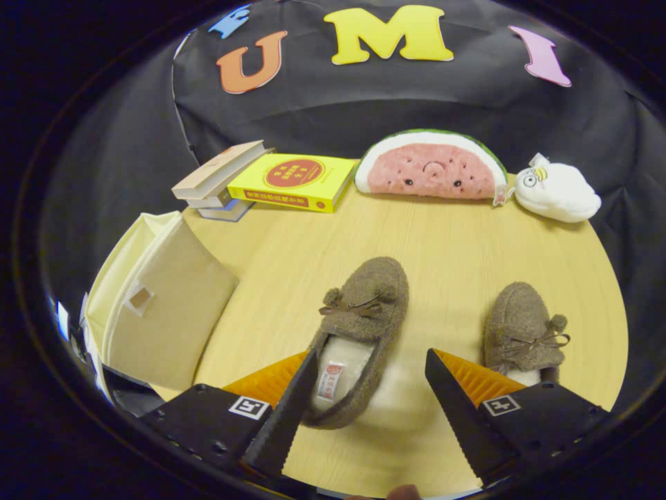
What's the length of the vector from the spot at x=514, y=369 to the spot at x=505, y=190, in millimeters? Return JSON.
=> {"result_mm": 377}
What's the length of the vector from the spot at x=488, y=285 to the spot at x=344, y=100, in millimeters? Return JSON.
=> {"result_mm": 677}
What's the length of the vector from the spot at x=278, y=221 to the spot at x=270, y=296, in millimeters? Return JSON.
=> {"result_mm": 201}
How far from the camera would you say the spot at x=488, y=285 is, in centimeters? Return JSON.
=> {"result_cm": 24.3}
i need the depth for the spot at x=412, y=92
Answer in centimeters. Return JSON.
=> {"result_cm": 44.7}
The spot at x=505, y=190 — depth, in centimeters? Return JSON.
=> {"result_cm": 32.5}
